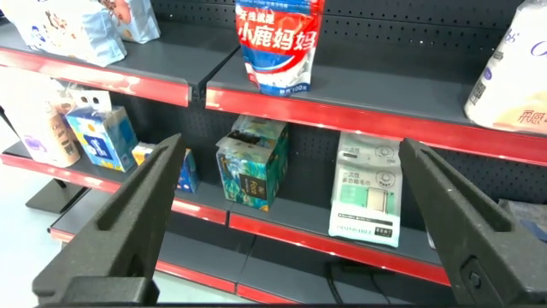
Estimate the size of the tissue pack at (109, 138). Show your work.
True span: about 19.7 cm
Endpoints: (92, 107), (126, 170)
Apparent span = sqrt((126 - 92)^2 + (170 - 107)^2) = 72 px
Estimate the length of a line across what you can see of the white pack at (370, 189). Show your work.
True span: about 17.0 cm
Endpoints: (333, 185), (401, 194)
Apparent span = sqrt((401 - 333)^2 + (194 - 185)^2) = 69 px
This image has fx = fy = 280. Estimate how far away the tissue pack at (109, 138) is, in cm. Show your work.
Distance from the camera = focal length * true span / apparent span = 280 * 19.7 / 72 = 76.6 cm
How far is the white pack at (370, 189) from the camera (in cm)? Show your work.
Distance from the camera = focal length * true span / apparent span = 280 * 17.0 / 69 = 69.0 cm
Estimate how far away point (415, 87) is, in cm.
50.9
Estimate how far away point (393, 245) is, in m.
0.680
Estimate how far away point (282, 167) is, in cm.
78.6
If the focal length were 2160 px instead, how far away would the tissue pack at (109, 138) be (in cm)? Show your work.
Distance from the camera = focal length * true span / apparent span = 2160 * 19.7 / 72 = 591.0 cm
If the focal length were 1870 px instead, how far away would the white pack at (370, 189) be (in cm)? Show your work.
Distance from the camera = focal length * true span / apparent span = 1870 * 17.0 / 69 = 460.7 cm
